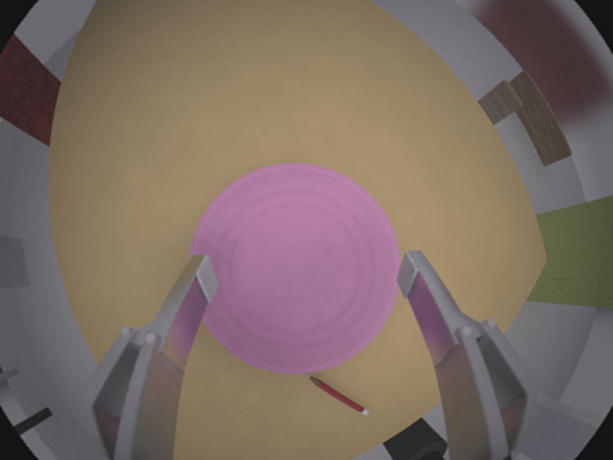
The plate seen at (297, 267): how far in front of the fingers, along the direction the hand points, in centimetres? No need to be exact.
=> 7 cm.
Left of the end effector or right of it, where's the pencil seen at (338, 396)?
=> Right.
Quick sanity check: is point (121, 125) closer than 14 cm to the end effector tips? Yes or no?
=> No.
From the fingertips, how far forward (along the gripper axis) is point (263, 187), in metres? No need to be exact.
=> 0.11 m.
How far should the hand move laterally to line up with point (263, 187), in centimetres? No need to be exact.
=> Left by 4 cm.
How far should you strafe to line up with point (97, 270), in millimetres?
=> Left by 264 mm.
